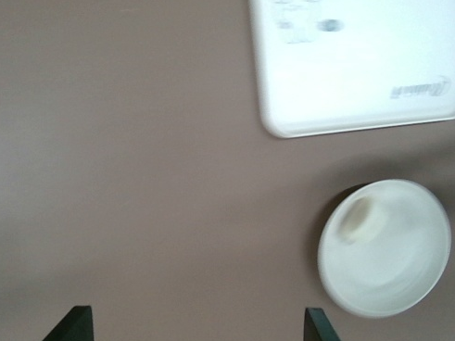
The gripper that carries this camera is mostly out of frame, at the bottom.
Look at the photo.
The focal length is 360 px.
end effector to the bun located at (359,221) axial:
0.36 m
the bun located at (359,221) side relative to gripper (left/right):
right
